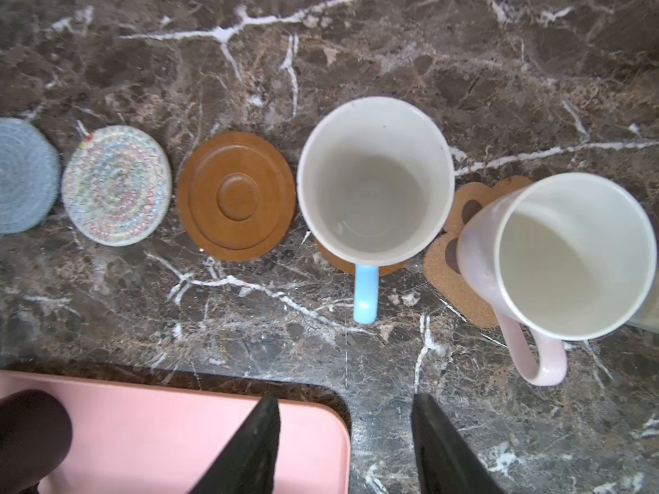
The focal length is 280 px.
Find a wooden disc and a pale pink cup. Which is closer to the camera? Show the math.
Wooden disc: pixel (235, 198), depth ≈ 25.9 cm
Pale pink cup: pixel (594, 259), depth ≈ 16.6 cm
Comparison: 16.6 < 25.9
Closer to the camera: pale pink cup
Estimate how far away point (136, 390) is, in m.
0.259
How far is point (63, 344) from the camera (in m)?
0.278
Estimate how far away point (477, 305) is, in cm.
25.0
